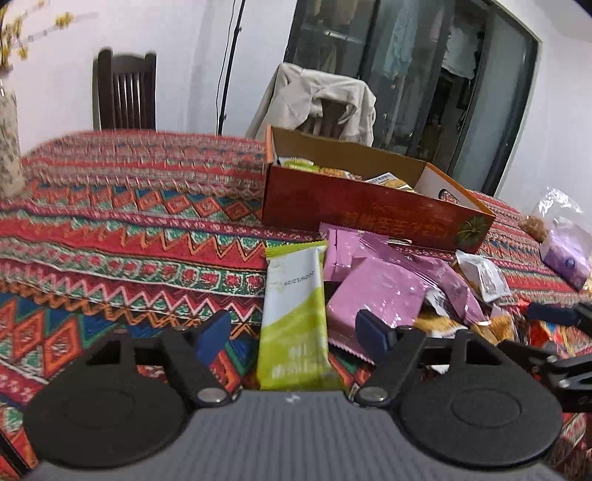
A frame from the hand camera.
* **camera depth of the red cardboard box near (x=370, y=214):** 1 foot.
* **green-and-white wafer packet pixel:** (x=293, y=318)
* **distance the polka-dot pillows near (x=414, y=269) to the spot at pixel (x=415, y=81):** No polka-dot pillows in view.
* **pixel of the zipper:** No zipper in this image.
